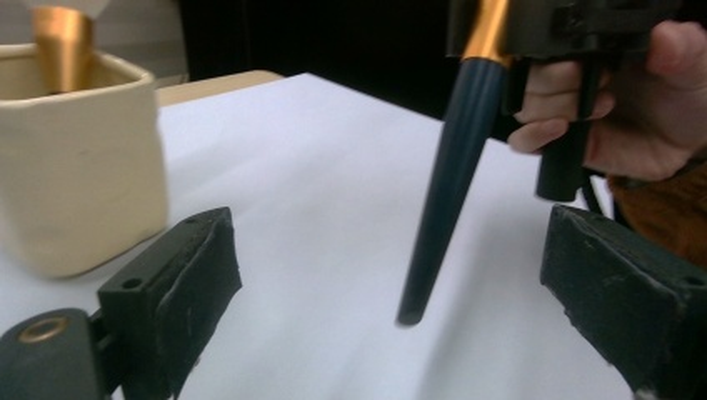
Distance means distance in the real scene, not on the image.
The direct distance between the spot at (431, 342) and the spot at (309, 245) works out to 11.0 cm.
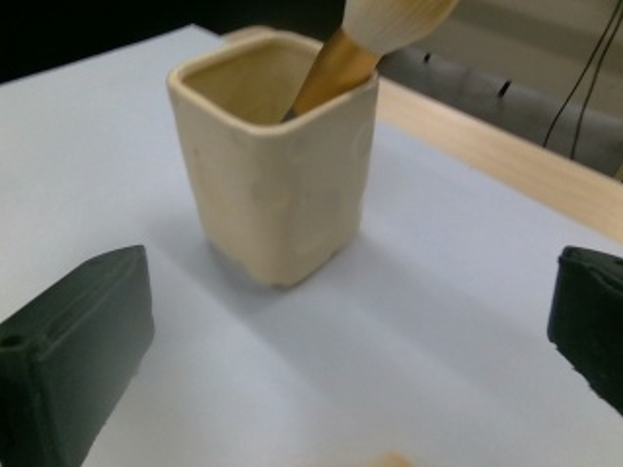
The direct distance between the spot at (185, 100) and the spot at (271, 302) works out to 11.6 cm.
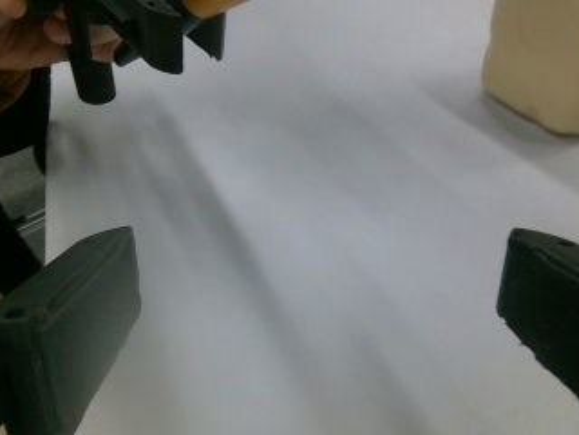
The direct distance between the spot at (435, 149) and the spot at (295, 305) works out to 13.1 cm.
